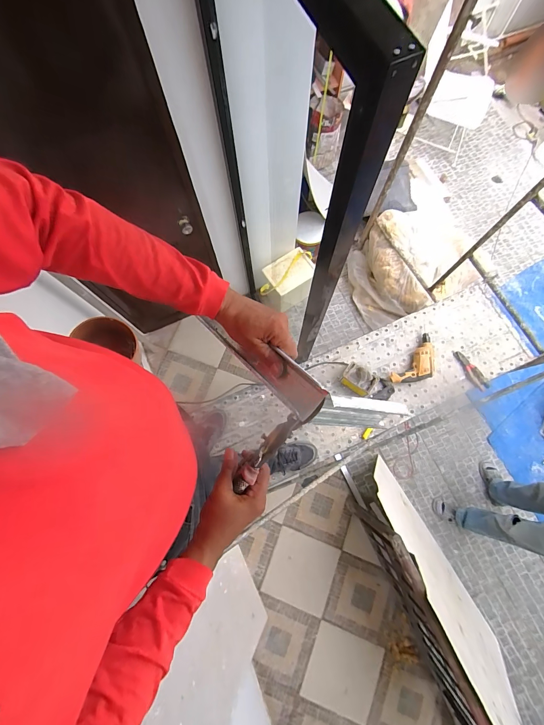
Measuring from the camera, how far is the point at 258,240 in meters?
2.130

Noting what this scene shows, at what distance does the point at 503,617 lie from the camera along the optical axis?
198.2 centimetres

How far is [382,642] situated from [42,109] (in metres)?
3.273

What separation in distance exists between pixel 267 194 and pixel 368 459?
1.852m

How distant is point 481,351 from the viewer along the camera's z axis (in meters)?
1.448

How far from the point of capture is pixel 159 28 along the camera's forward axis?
941mm

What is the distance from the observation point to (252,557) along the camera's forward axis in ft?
6.928

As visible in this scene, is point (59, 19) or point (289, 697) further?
point (289, 697)

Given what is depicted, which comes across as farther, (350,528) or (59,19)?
(350,528)

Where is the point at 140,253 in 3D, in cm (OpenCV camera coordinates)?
(-14.8, -12.2, 35.3)

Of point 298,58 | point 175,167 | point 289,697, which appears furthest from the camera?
point 289,697

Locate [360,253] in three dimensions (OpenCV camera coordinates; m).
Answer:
(0.713, -0.878, 2.514)

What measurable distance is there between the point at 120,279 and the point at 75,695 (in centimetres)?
35.3

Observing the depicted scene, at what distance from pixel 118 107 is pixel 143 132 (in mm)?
106

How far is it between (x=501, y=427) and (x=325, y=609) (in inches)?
69.02

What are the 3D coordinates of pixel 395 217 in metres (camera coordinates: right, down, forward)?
(0.879, -1.032, 2.236)

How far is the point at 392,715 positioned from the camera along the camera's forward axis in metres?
1.884

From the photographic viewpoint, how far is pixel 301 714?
186.1 cm

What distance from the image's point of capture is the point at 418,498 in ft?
7.229

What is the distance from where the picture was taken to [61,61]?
3.469 ft

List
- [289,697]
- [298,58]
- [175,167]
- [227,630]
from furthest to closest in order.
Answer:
1. [289,697]
2. [227,630]
3. [175,167]
4. [298,58]

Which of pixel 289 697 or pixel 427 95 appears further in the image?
pixel 289 697

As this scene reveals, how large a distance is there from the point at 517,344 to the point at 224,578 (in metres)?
1.923
